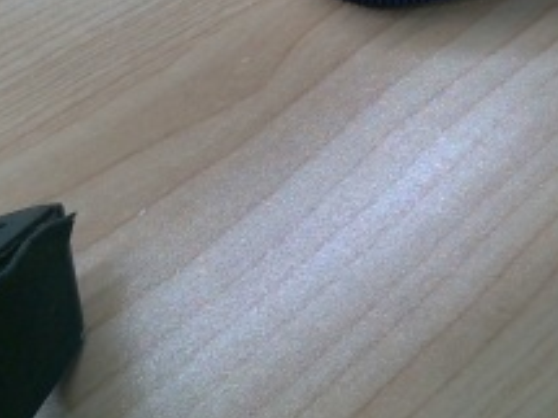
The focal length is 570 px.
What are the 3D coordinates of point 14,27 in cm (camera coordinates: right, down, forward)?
(-5.7, -4.0, 12.8)

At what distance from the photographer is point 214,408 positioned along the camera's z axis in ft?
0.301

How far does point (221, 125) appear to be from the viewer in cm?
11.5

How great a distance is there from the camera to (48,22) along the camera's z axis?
0.422ft

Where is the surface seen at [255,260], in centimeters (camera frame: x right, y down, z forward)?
(-0.4, 0.9, 10.2)

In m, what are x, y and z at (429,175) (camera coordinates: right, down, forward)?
(0.029, -0.006, 0.108)

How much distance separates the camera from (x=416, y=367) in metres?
0.093

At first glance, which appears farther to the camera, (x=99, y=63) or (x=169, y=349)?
(x=99, y=63)

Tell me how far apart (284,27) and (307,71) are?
13 millimetres

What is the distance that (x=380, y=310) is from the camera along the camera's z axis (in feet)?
0.319

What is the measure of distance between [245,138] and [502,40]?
0.060 meters

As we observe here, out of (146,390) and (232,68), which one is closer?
(146,390)

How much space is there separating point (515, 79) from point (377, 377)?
6.9 cm

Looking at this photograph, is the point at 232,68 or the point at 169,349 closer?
the point at 169,349

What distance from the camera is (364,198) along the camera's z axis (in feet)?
0.350

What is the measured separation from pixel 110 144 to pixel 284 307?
0.048 meters

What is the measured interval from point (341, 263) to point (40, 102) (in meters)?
0.070

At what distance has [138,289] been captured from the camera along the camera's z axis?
101 millimetres

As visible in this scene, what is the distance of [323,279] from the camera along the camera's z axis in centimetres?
10.0

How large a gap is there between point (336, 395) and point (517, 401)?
30 millimetres

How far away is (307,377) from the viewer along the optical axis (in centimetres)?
9.3
